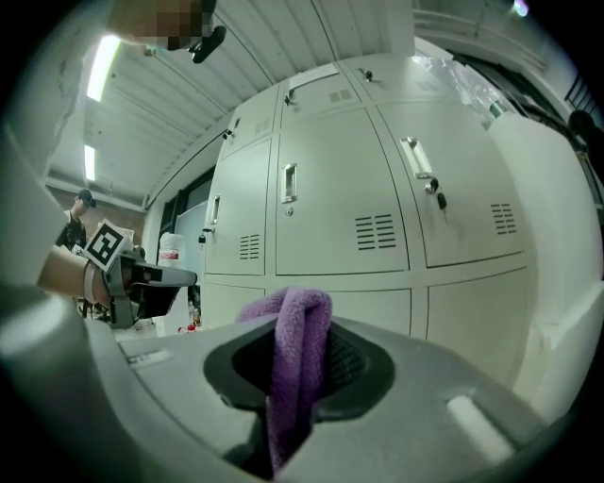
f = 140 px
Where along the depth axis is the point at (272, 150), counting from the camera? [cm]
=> Maybe 38.6 centimeters.
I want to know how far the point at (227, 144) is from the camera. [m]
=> Roughly 0.517 meters.
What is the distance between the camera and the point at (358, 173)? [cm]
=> It's 27.1 centimeters away.
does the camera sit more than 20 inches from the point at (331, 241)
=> No.
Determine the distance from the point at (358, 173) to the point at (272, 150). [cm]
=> Best guess: 27.4 centimeters.
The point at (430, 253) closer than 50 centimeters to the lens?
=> Yes.
